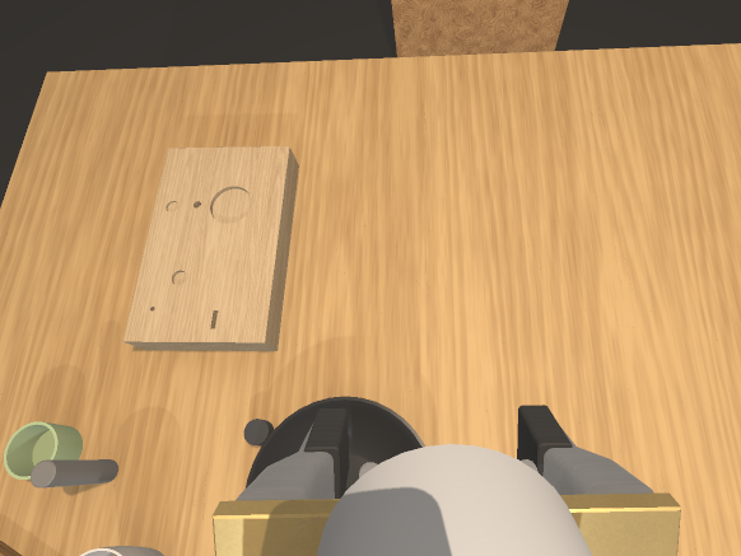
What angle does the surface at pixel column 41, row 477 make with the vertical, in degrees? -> 89°
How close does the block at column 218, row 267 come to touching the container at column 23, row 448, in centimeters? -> 9.3 centimetres
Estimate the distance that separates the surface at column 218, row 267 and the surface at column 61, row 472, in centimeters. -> 21.1 centimetres
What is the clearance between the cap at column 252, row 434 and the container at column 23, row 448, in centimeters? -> 16.4 centimetres
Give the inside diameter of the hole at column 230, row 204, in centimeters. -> 4.4 centimetres
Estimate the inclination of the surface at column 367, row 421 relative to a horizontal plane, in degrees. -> 44°
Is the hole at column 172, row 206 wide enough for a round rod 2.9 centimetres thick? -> no
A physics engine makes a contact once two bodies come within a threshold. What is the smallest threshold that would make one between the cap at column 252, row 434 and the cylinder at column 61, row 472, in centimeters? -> 12.7 centimetres
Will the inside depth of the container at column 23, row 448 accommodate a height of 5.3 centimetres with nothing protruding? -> no
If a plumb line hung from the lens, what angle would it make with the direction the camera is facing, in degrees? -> 21°
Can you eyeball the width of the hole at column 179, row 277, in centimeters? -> 1.6 centimetres
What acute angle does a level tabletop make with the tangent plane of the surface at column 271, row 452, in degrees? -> 60°
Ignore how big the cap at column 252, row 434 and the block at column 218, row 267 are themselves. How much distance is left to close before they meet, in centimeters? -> 6.7 centimetres
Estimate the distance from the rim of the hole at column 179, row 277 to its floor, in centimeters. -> 0.4 centimetres
